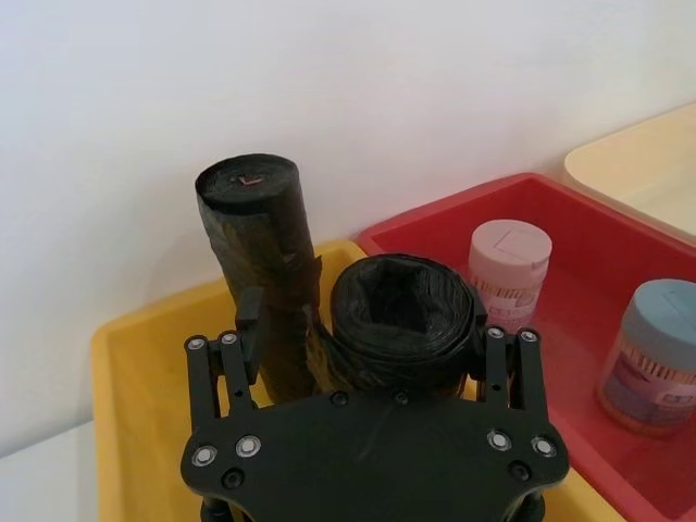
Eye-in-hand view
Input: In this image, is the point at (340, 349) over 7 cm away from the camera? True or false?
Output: true
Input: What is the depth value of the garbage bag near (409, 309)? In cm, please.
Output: 14.6 cm
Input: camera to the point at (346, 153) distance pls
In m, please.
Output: 0.305 m
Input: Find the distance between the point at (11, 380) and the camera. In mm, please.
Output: 255 mm
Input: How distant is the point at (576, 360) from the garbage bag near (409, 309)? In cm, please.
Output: 20.0 cm
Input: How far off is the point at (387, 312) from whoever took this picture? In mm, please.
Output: 148 mm
